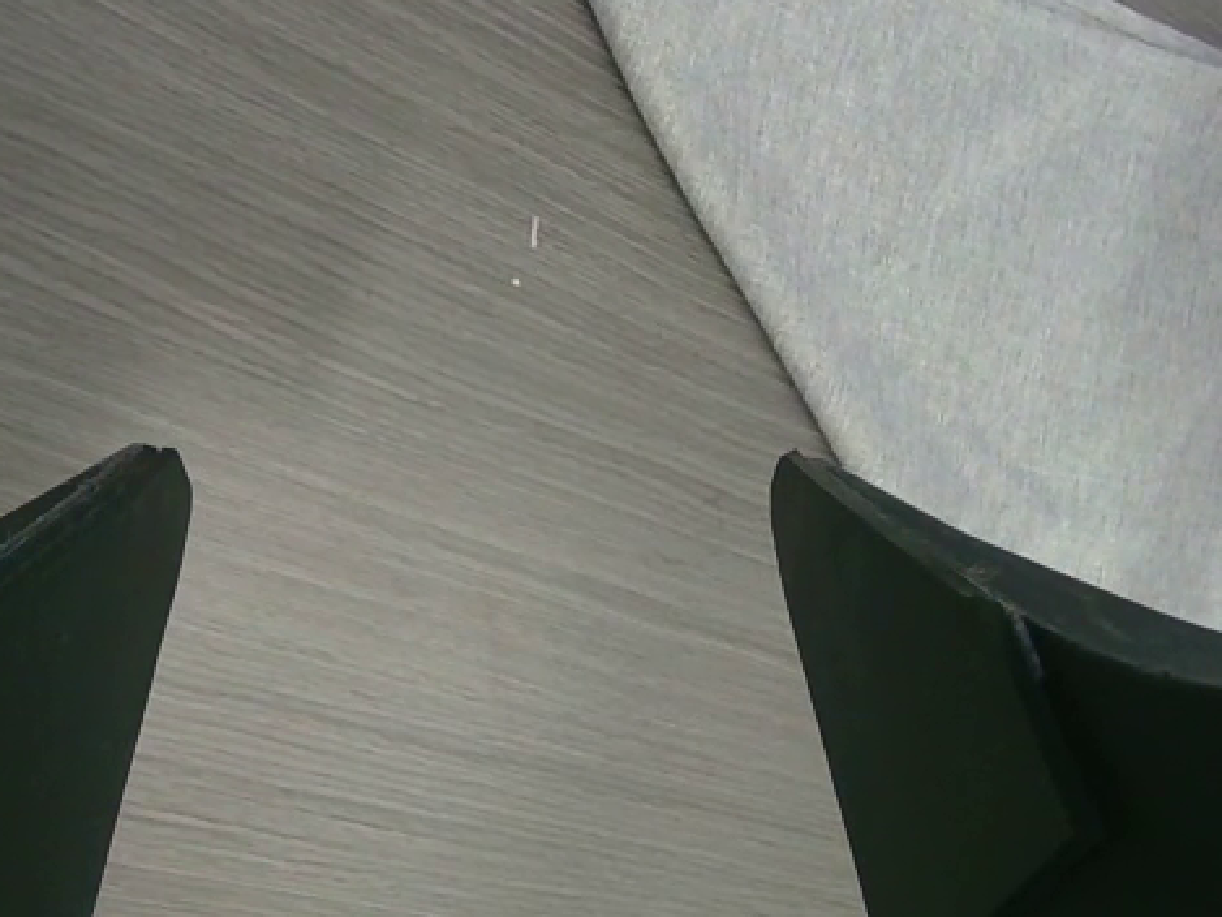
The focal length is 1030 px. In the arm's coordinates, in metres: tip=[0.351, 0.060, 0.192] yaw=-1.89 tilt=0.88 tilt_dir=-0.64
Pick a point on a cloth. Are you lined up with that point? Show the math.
Cloth: pixel (1022, 222)
Going straight down, the gripper lands at: (276, 374)
Error right in the image ≈ 0.301 m
Error up in the image ≈ 0.054 m
Image right, in the arm's axes = (cos(yaw), sin(yaw)) = (cos(-1.89), sin(-1.89)) = (-0.314, -0.949)
Image up, in the arm's axes = (-sin(yaw), cos(yaw)) = (0.949, -0.314)
Move = error right · image right + error up · image up = 0.301 · (-0.314, -0.949) + 0.054 · (0.949, -0.314) = (-0.043, -0.303) m
Goal = tip + move = (0.351, 0.060) + (-0.043, -0.303) = (0.308, -0.243) m
Distance to move = √((-0.043)² + (-0.303)²) = 0.306 m
Lined up (within 0.02 m)? 0.306 ≥ 0.02, so no
